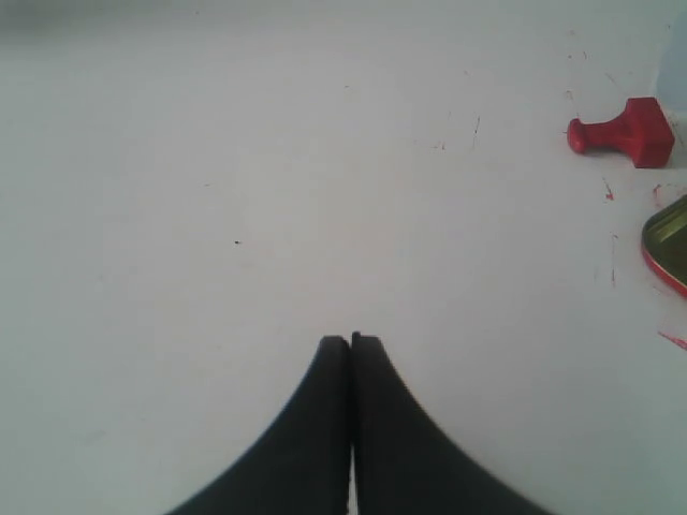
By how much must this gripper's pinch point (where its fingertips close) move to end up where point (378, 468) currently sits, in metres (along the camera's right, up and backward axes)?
(0.003, 0.002, 0.051)

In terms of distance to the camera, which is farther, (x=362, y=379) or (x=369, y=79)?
(x=369, y=79)

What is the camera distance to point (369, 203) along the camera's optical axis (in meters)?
0.300

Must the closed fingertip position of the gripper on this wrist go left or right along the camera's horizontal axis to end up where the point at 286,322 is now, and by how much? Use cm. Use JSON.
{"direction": "left", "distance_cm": 2.8}

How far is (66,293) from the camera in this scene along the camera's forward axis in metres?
0.263

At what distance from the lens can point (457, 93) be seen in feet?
1.216

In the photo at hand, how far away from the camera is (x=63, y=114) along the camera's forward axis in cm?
36.1

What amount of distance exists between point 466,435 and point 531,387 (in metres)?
0.037

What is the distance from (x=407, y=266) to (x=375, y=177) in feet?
0.228

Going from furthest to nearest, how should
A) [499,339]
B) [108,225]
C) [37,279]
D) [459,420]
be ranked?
[108,225] → [37,279] → [499,339] → [459,420]

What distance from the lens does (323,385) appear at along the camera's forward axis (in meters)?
0.092

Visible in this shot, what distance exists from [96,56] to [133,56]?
29 millimetres

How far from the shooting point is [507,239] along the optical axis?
11.04 inches

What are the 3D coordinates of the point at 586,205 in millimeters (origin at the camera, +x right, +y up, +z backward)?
(136, 16, -295)

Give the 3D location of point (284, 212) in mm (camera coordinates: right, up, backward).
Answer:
(-32, 12, -296)

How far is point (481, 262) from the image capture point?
271mm

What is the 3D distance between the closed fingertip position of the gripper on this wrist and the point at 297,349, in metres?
0.123

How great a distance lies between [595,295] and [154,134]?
0.276 m

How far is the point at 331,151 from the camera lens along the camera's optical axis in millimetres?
332

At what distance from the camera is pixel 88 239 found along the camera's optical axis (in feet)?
0.936

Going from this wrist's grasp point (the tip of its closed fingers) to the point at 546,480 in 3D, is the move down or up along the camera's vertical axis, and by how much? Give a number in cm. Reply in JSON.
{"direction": "down", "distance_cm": 6.1}

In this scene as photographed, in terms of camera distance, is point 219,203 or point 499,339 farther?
point 219,203

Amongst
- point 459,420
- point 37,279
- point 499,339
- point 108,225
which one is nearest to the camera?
point 459,420

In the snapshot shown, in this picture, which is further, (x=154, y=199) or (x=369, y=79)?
(x=369, y=79)

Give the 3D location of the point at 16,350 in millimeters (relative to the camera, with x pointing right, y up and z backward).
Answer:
(-147, -53, -242)

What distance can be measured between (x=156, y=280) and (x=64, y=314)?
0.043 metres

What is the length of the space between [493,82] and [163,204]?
0.790ft
